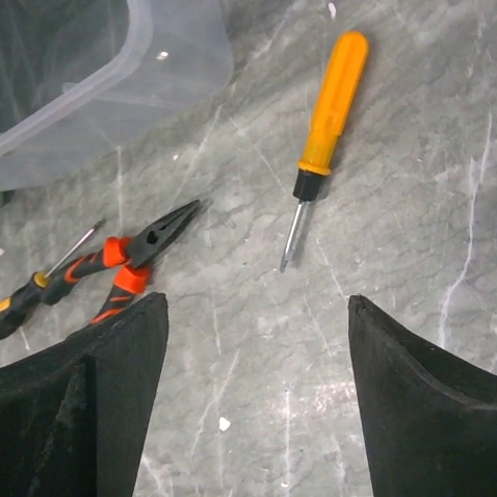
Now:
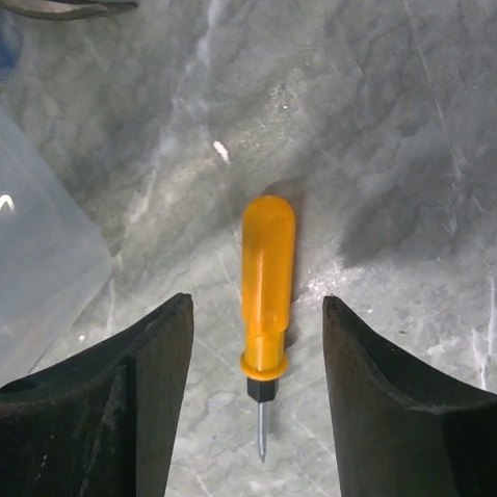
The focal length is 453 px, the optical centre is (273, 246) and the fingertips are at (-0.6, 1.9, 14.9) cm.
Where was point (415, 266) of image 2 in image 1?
[439, 102]
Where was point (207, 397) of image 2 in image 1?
[253, 219]
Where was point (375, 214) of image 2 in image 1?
[420, 60]
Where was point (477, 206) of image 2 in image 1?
[488, 57]
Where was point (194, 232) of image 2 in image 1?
[295, 68]
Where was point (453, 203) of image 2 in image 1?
[473, 54]
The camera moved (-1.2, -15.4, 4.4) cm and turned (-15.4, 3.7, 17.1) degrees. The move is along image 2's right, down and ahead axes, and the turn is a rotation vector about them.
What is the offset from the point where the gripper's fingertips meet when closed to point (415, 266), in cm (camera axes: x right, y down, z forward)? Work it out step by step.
In image 1: (439, 102)
Lens distortion: small
Without the rotation = (439, 102) rotated by (15.4, -3.7, -17.1) degrees = (354, -89)
Disparity in y = -89 − 266 = -355 px
Pixels from centre = -89 − 246 = -335 px
Depth = (focal length × move down − pixels from centre × move ahead) ÷ disparity = (453 × (-15.4) − (-335) × 4.4) ÷ (-355) = (-6976.2 − (-1474)) ÷ (-355) = -5502.2 ÷ (-355) = 15.5 cm
Right of the camera = (x − centre x) × depth ÷ focal length = (415 − 273) × 15.5 ÷ 453 = 4.9 cm
Down from the camera = (y − centre y) × depth ÷ focal length = (266 − 246) × 15.5 ÷ 453 = 0.7 cm
Offset = (right, down, depth) − fingertips = (4.9, 0.7, 15.5) − (-0.6, 1.9, 14.9) = (5.5, -1.2, 0.6) cm
Between the fingers? no
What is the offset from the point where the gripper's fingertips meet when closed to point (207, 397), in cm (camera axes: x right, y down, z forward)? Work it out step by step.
In image 1: (253, 219)
Lens distortion: small
Without the rotation = (253, 219) rotated by (15.4, -3.7, -17.1) degrees = (196, 105)
Disparity in y = 105 − 397 = -292 px
Pixels from centre = 105 − 246 = -141 px
Depth = (focal length × move down − pixels from centre × move ahead) ÷ disparity = (453 × (-15.4) − (-141) × 4.4) ÷ (-292) = (-6976.2 − (-620.4)) ÷ (-292) = -6355.8 ÷ (-292) = 21.8 cm
Right of the camera = (x − centre x) × depth ÷ focal length = (207 − 273) × 21.8 ÷ 453 = -3.2 cm
Down from the camera = (y − centre y) × depth ÷ focal length = (397 − 246) × 21.8 ÷ 453 = 7.3 cm
Offset = (right, down, depth) − fingertips = (-3.2, 7.3, 21.8) − (-0.6, 1.9, 14.9) = (-2.6, 5.4, 6.9) cm
Between the fingers? no
